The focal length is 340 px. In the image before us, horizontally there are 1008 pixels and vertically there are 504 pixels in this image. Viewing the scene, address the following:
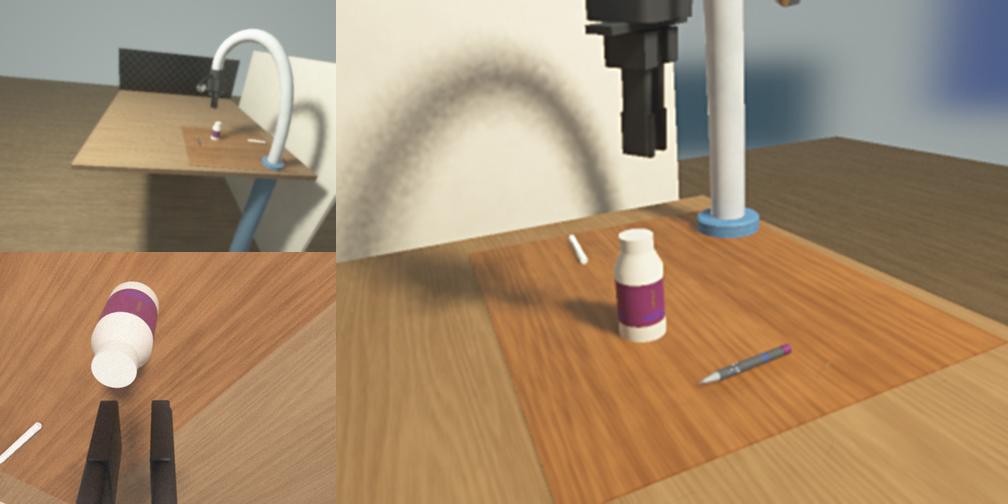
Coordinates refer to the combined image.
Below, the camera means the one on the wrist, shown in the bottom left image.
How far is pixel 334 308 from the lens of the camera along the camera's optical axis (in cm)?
29.6

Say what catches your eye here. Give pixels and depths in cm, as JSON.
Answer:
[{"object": "pencil", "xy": [19, 442], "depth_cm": 40.8}, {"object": "bottle", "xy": [124, 333], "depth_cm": 23.0}]

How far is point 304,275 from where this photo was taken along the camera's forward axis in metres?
0.279

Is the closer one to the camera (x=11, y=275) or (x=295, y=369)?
(x=11, y=275)

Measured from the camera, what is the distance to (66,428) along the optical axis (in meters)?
0.400

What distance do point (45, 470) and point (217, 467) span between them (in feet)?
0.737

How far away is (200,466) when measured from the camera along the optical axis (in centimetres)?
42.9

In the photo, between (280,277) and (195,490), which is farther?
(195,490)

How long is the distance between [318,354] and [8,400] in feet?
1.068

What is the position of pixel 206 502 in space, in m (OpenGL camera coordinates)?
(0.053, -0.171, -0.473)

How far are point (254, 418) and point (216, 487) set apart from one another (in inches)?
5.09

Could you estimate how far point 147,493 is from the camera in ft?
1.541

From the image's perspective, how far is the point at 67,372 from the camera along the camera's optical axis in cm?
35.0

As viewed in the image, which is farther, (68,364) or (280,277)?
(68,364)

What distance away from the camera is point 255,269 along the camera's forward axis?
0.911 ft

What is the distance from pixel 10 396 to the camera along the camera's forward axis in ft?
1.228

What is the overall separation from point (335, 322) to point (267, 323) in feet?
0.189

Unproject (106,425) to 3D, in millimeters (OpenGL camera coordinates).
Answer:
(-22, -17, -121)
